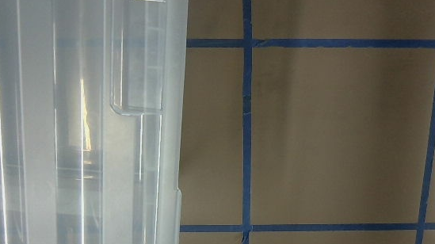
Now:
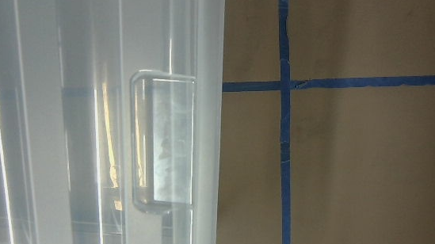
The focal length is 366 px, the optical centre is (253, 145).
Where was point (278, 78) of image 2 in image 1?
[241, 36]
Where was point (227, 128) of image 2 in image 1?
[194, 81]
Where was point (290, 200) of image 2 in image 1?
[251, 149]
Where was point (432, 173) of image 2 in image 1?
[374, 126]
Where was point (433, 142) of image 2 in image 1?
[375, 98]
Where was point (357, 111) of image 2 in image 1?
[310, 68]
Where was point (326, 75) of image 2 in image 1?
[284, 35]
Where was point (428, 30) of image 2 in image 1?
out of view
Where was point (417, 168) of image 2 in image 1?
[361, 122]
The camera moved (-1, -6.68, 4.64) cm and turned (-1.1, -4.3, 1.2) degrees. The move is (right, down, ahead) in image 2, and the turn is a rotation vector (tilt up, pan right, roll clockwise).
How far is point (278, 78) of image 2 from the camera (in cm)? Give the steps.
Same point in image 1: (241, 36)
Lens distortion: small
Without the rotation = (241, 36) rotated by (1.1, 4.3, -1.2) degrees = (266, 28)
Disparity in y = 28 − 78 = -50 px
Pixels from centre = 28 − 145 = -117 px
Depth = (focal length × move down − pixels from centre × move ahead) / disparity = (366 × (-6.68) − (-117) × 4.64) / (-50) = (-2444.88 − (-542.88)) / (-50) = -1902 / (-50) = 38.0 cm
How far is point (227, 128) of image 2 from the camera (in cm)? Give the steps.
Same point in image 1: (194, 81)
Lens distortion: small
Without the rotation = (194, 81) rotated by (1.1, 4.3, -1.2) degrees = (220, 75)
Disparity in y = 75 − 128 = -53 px
Pixels from centre = 75 − 145 = -70 px
Depth = (focal length × move down − pixels from centre × move ahead) / disparity = (366 × (-6.68) − (-70) × 4.64) / (-53) = (-2444.88 − (-324.8)) / (-53) = -2120.08 / (-53) = 40.0 cm
